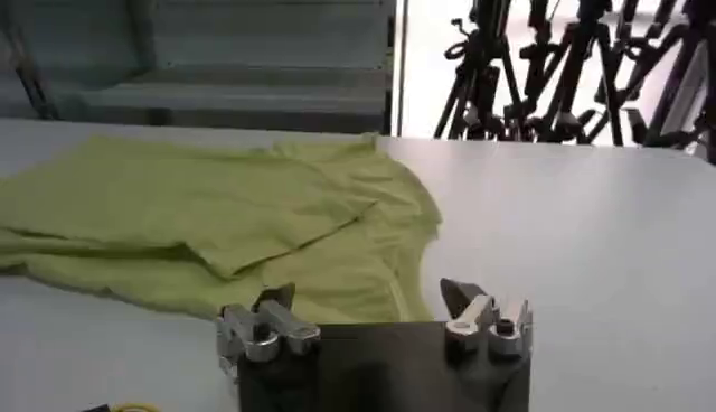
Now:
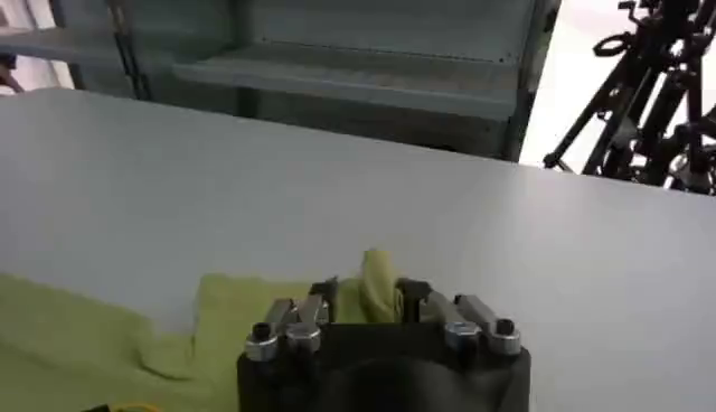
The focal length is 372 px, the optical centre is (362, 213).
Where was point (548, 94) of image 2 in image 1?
[421, 92]
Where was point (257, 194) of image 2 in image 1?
[182, 169]
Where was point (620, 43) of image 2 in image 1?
[461, 48]
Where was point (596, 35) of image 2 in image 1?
[448, 42]
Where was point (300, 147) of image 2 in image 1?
[210, 140]
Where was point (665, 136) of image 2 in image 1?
[493, 114]
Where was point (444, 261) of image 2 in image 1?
[303, 187]
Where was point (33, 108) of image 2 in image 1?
out of view
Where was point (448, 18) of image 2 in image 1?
[331, 36]
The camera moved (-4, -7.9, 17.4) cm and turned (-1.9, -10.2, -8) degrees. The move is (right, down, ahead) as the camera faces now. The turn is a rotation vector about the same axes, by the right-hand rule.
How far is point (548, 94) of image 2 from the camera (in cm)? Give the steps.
Same point in image 1: (421, 92)
Lens distortion: small
With the camera's turn undone = (421, 92) rotated by (1.9, 10.2, 8) degrees = (511, 87)
Parallax in x = 511 - 548 = -37 px
Pixels from centre = 511 - 362 = 149 px
Depth = (focal length × move right - pixels from centre × move ahead) / parallax = (372 × (-4) - 149 × 17.4) / (-37) = (-1488 - 2592.6) / (-37) = -4080.6 / (-37) = 110.3 cm
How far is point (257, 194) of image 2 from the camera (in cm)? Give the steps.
Same point in image 1: (182, 169)
Lens distortion: small
With the camera's turn undone = (182, 169) rotated by (1.9, 10.2, 8) degrees = (265, 141)
Parallax in y = 141 - 194 = -53 px
Pixels from centre = 141 - 213 = -72 px
Depth = (focal length × move down - pixels from centre × move ahead) / parallax = (372 × (-7.9) - (-72) × 17.4) / (-53) = (-2938.8 - (-1252.8)) / (-53) = -1686 / (-53) = 31.8 cm
